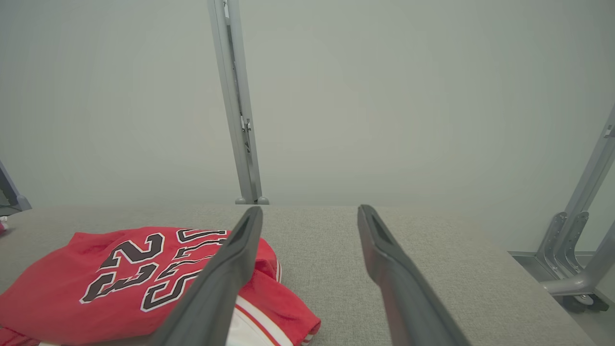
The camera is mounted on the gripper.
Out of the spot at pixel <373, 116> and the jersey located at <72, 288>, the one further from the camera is the spot at pixel <373, 116>.
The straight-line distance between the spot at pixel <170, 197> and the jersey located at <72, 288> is 24.2 in.
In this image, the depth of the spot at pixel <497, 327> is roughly 9.0 in.
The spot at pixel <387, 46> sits 22.3 in from the camera.
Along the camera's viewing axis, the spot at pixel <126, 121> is 28.5 in out.
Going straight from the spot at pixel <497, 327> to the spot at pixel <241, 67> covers 27.6 in.
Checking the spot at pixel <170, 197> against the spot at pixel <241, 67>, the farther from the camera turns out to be the spot at pixel <170, 197>.
